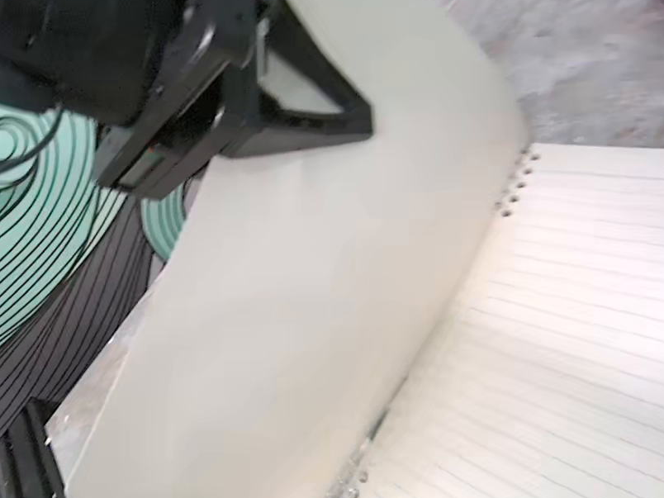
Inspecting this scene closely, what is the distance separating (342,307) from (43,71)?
158 millimetres

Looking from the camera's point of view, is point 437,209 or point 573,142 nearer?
point 437,209

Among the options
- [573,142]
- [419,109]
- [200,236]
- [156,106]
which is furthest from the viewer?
[573,142]

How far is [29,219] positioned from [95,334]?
0.453 feet

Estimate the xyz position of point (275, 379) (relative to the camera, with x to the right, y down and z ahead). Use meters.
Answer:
(-0.026, 0.054, 0.244)

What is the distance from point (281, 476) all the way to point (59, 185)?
15.11 inches

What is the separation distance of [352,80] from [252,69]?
0.070m

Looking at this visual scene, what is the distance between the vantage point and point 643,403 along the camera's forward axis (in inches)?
10.05

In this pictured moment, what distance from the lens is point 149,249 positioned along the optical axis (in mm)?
588

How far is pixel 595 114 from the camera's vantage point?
36.6 cm

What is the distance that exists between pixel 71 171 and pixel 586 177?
1.427 feet

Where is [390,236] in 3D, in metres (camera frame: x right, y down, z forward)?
(0.025, -0.005, 0.272)

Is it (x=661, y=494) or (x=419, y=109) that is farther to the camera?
(x=419, y=109)

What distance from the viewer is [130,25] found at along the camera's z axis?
0.157 m

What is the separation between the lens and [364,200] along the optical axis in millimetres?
254

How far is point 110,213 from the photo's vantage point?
0.551 metres

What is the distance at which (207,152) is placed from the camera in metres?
0.187

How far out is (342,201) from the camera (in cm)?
24.5

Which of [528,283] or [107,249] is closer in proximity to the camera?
[528,283]

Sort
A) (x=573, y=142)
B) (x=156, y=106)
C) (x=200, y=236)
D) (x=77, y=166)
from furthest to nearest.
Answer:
1. (x=77, y=166)
2. (x=573, y=142)
3. (x=200, y=236)
4. (x=156, y=106)

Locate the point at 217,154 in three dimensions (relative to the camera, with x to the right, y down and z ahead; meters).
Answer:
(-0.041, -0.031, 0.190)

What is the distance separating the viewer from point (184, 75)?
155 millimetres

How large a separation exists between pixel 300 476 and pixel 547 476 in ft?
0.355
